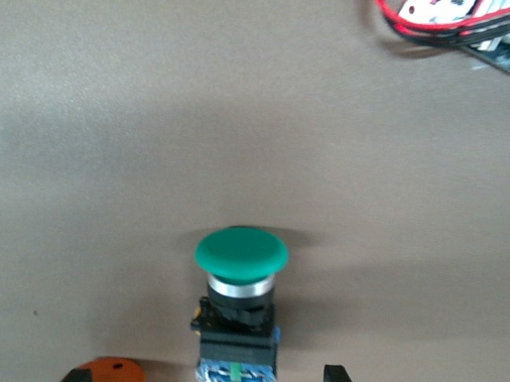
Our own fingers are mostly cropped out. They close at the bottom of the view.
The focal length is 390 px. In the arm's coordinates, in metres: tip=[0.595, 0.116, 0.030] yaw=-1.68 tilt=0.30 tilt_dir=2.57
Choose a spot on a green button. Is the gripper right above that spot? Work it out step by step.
Green button: at (241, 304)
Going straight down, the gripper lands at: (215, 359)
Error right in the picture: about 0.012 m
Error up in the picture: about 0.028 m
Picture right, in the arm's axes = (cos(yaw), sin(yaw)) = (cos(-1.68), sin(-1.68)) = (-0.109, -0.994)
Picture up, in the arm's axes = (-sin(yaw), cos(yaw)) = (0.994, -0.109)
Move = error right * picture right + error up * picture up = 0.012 * (-0.109, -0.994) + 0.028 * (0.994, -0.109) = (0.027, -0.015) m
New position = tip + move = (0.595, 0.116) + (0.027, -0.015) = (0.622, 0.101) m
Length of the move = sqrt(0.027^2 + (-0.015)^2) = 0.031 m
Lined up (within 0.02 m)? 0.031 >= 0.02, so no
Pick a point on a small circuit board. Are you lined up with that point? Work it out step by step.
Small circuit board: at (474, 12)
Going straight down, the gripper lands at: (215, 359)
Error right in the picture: about 0.091 m
Error up in the picture: about 0.138 m
Picture right, in the arm's axes = (cos(yaw), sin(yaw)) = (cos(-1.68), sin(-1.68)) = (-0.109, -0.994)
Picture up, in the arm's axes = (-sin(yaw), cos(yaw)) = (0.994, -0.109)
Move = error right * picture right + error up * picture up = 0.091 * (-0.109, -0.994) + 0.138 * (0.994, -0.109) = (0.127, -0.105) m
New position = tip + move = (0.595, 0.116) + (0.127, -0.105) = (0.722, 0.011) m
Length of the move = sqrt(0.127^2 + (-0.105)^2) = 0.165 m
Lined up (within 0.02 m)? 0.165 >= 0.02, so no
